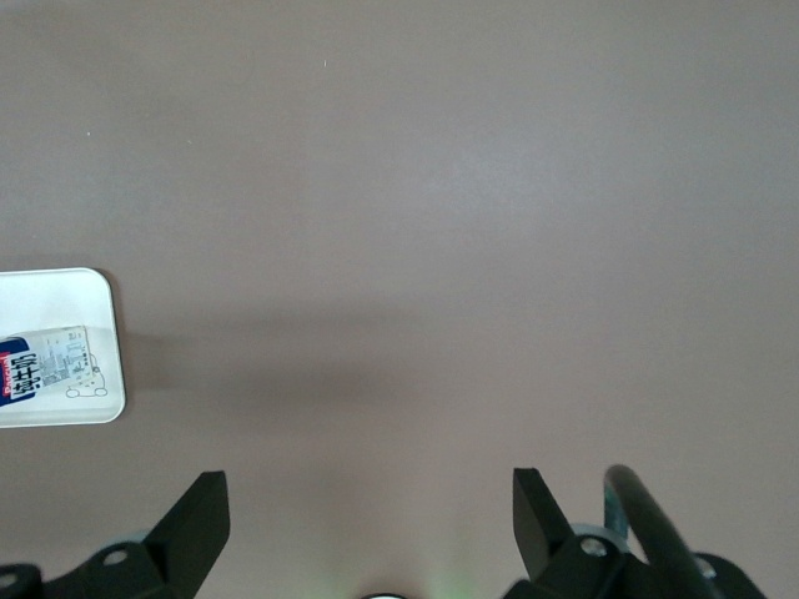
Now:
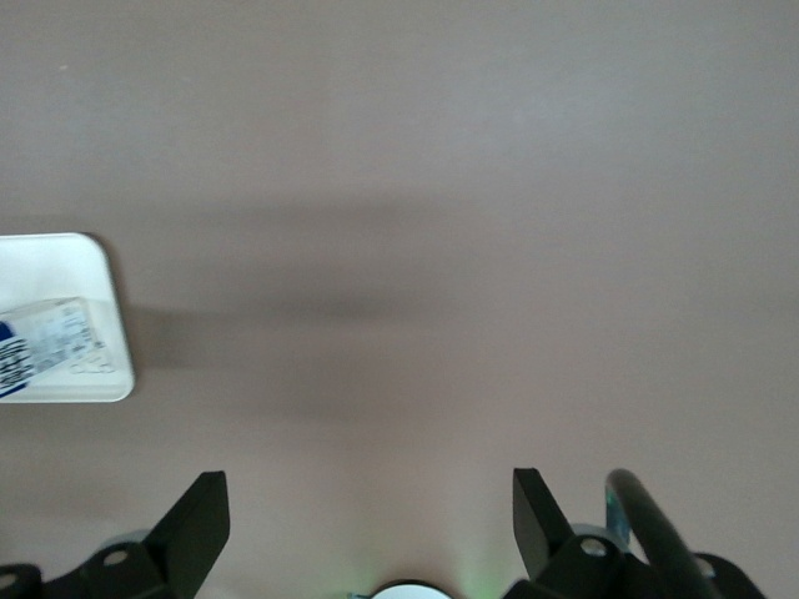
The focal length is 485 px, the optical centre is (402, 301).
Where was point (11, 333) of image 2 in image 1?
[27, 347]
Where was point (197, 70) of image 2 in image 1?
[200, 135]
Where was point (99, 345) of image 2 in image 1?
[95, 369]
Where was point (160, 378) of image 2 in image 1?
[149, 400]
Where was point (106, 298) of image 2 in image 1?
[106, 326]
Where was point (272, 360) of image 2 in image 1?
[254, 377]
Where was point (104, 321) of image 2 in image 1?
[102, 347]
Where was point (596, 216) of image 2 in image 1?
[522, 244]
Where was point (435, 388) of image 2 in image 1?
[398, 398]
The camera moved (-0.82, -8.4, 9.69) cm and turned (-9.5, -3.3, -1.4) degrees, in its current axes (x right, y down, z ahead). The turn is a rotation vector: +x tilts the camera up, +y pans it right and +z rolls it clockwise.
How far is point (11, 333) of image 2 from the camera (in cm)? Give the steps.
Same point in image 1: (27, 347)
Lens distortion: small
With the camera's turn undone = (27, 347) rotated by (9.5, 3.3, 1.4) degrees = (70, 258)
Disparity in y = 258 − 333 = -75 px
Pixels from centre = 258 − 301 = -43 px
Depth = (focal length × move down − pixels from centre × move ahead) / disparity = (485 × (-8.4) − (-43) × 9.69) / (-75) = (-4074 − (-416.67)) / (-75) = -3657.33 / (-75) = 48.8 cm
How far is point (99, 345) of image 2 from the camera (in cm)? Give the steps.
Same point in image 1: (95, 369)
Lens distortion: small
With the camera's turn undone = (95, 369) rotated by (9.5, 3.3, 1.4) degrees = (134, 280)
Disparity in y = 280 − 345 = -65 px
Pixels from centre = 280 − 301 = -21 px
Depth = (focal length × move down − pixels from centre × move ahead) / disparity = (485 × (-8.4) − (-21) × 9.69) / (-65) = (-4074 − (-203.49)) / (-65) = -3870.51 / (-65) = 59.5 cm
